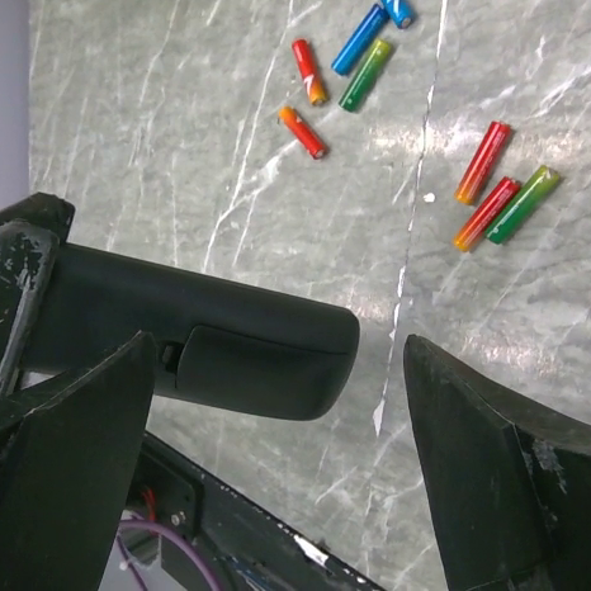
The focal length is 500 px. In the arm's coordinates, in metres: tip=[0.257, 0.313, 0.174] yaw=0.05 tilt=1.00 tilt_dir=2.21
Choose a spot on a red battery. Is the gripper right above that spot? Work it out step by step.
Red battery: at (491, 147)
Going straight down, the gripper lands at: (347, 328)
Offset right in the image ~ 0.005 m
Offset up in the image ~ 0.077 m
Image right, in the arm's axes = (cos(yaw), sin(yaw)) = (cos(0.05), sin(0.05)) = (0.999, 0.050)
Image up, in the arm's axes = (-sin(yaw), cos(yaw)) = (-0.050, 0.999)
Move = offset right * image right + offset up * image up = 0.005 * (0.999, 0.050) + 0.077 * (-0.050, 0.999) = (0.001, 0.077) m
New position = tip + move = (0.257, 0.313) + (0.001, 0.077) = (0.258, 0.390) m
Distance to move = sqrt(0.001**2 + 0.077**2) = 0.077 m
Lined up (within 0.02 m)? 0.077 >= 0.02, so no
